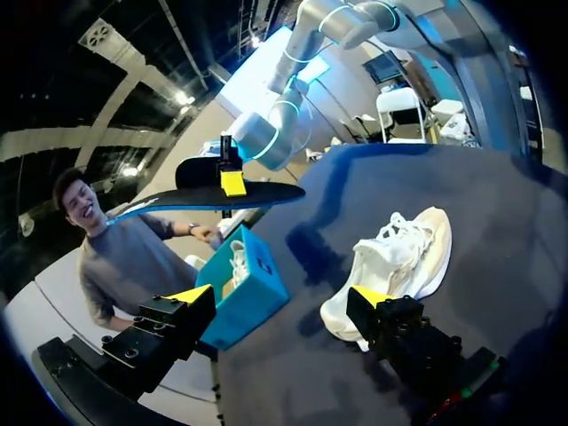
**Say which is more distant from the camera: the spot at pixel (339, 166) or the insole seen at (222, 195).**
The spot at pixel (339, 166)

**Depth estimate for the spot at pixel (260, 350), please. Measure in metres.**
About 0.396 metres

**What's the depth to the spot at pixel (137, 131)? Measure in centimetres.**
About 343.3 centimetres

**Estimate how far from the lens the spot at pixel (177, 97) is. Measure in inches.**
About 148.9 inches

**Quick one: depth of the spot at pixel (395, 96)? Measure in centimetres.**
About 93.2 centimetres

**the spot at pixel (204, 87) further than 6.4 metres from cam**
No

